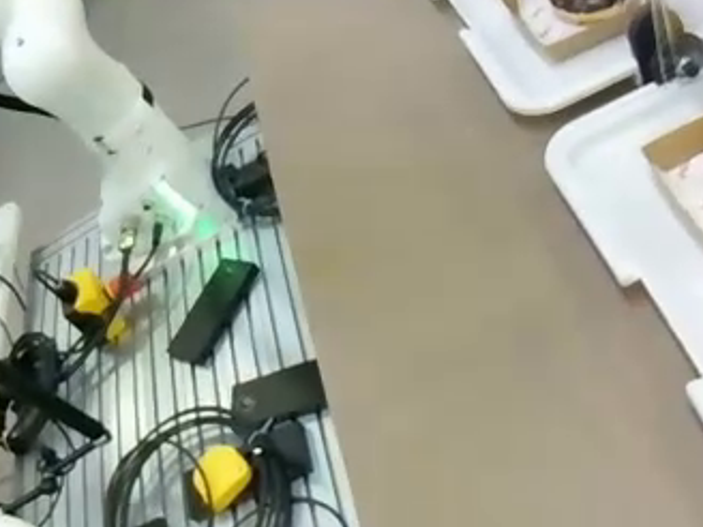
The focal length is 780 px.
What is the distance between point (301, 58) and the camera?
98.5 cm

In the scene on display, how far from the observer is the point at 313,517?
745 millimetres

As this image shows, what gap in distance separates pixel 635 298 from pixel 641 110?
18.8 cm

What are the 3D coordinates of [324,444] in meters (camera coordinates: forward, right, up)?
(0.787, -0.028, -0.186)

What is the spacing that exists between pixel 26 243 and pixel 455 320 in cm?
91.0

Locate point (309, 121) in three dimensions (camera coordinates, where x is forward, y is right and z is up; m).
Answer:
(0.891, -0.049, 0.165)

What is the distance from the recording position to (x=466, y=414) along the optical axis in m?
0.57

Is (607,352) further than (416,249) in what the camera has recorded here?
No

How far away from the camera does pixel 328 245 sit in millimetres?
751

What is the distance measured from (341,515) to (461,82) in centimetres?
46.4

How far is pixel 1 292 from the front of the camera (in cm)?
114.3

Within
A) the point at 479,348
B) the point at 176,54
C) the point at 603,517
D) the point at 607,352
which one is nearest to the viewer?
the point at 603,517

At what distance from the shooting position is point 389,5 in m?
0.97

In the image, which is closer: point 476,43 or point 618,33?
point 618,33

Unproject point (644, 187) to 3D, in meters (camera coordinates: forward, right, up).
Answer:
(0.614, 0.241, 0.067)

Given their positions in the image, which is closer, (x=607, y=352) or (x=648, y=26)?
(x=607, y=352)

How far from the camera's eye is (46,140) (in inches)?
128.86

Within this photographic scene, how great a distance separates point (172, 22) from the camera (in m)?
3.28

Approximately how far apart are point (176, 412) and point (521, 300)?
468 mm

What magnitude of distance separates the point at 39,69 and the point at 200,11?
2.50 metres

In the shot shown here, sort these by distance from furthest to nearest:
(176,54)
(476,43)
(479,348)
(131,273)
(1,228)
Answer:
(176,54), (1,228), (131,273), (476,43), (479,348)

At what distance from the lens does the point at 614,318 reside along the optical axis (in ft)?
1.86

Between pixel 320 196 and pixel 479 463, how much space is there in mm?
358
